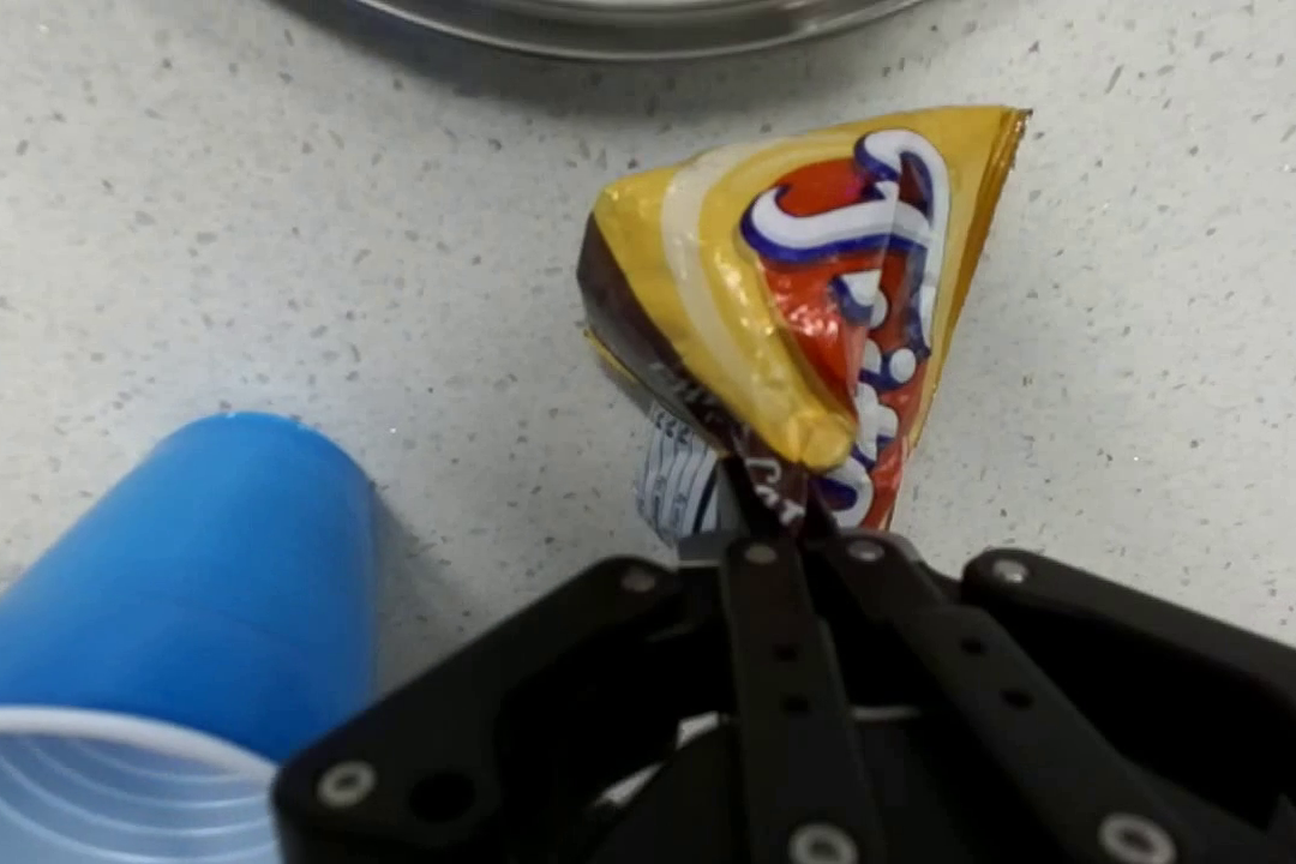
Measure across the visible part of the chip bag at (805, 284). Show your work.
Real size ≈ 6.7 cm
Edges: (592, 212), (951, 333)
Size in pixels = sqrt((951 - 592)^2 + (333 - 212)^2) = 379 px
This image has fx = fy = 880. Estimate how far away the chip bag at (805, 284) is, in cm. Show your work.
Distance = focal length * real size / size in pixels = 880 * 6.7 / 379 = 15.6 cm
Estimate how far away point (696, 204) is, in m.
0.149
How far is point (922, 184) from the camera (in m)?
0.148
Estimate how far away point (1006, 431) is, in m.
0.239
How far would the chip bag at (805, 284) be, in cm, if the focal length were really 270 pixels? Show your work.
Distance = focal length * real size / size in pixels = 270 * 6.7 / 379 = 4.8 cm
